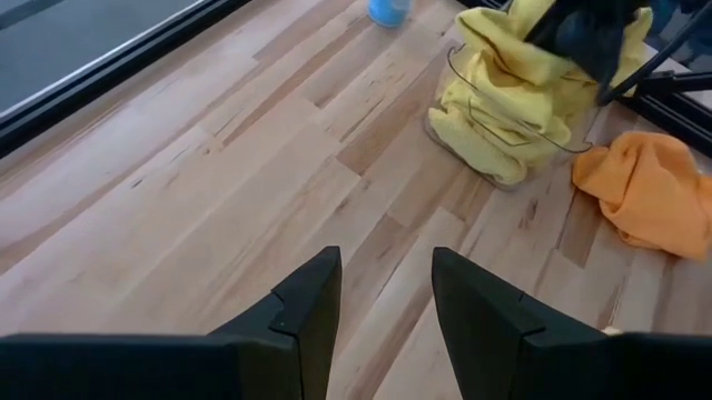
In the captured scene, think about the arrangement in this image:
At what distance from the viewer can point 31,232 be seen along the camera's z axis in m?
0.316

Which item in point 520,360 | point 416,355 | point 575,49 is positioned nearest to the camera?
point 520,360

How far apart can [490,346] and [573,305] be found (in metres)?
0.388

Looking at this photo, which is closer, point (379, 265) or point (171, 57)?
point (379, 265)

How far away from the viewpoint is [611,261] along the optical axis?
423 mm

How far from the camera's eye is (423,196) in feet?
1.349

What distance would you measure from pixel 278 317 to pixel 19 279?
1.184 feet

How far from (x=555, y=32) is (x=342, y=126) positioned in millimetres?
235

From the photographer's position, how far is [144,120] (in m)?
0.383

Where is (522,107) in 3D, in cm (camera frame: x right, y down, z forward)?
(16.2, -9.5, 35.5)

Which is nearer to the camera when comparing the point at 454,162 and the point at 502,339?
the point at 502,339

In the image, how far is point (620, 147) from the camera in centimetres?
47.1

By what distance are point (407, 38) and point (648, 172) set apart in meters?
0.364

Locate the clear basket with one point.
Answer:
[458,68]

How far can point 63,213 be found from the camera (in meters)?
0.328

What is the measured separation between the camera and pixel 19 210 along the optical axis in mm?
322

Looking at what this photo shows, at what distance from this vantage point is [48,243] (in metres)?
0.315

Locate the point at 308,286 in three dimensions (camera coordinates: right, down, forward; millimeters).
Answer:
(-11, 18, 77)
